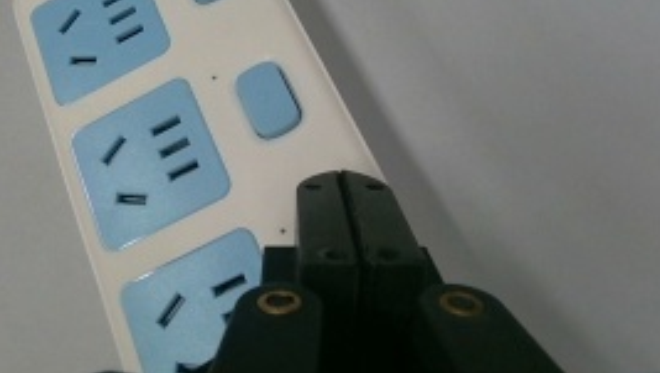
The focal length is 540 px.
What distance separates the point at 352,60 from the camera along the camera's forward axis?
0.157 metres

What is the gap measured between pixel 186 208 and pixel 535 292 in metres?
0.086

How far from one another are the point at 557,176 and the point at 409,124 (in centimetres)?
3.9

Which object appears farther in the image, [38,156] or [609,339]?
[38,156]

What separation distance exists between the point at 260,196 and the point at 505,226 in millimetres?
63

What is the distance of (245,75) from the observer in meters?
0.126

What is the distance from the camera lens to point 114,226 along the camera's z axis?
0.123 meters

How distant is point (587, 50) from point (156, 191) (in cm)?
11.7

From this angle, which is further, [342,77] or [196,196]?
[342,77]

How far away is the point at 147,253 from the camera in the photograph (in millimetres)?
120

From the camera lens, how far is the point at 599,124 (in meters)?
0.142

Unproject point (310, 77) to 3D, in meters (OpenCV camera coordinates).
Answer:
(-0.005, -0.025, 0.125)

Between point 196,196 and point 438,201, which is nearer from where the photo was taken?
point 196,196

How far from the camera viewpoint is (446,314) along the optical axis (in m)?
0.069

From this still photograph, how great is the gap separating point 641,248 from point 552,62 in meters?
0.052

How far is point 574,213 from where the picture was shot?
138 mm

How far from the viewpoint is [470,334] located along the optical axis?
2.57 inches

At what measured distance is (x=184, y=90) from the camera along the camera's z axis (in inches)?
5.06

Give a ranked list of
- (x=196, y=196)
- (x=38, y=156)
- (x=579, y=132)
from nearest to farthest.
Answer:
(x=196, y=196), (x=579, y=132), (x=38, y=156)

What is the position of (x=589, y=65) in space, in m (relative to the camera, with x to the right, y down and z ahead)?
(0.068, -0.032, 0.146)

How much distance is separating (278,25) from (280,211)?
4.6 cm

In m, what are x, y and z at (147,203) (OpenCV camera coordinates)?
(-0.043, 0.004, 0.123)

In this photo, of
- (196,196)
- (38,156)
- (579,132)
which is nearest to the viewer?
(196,196)
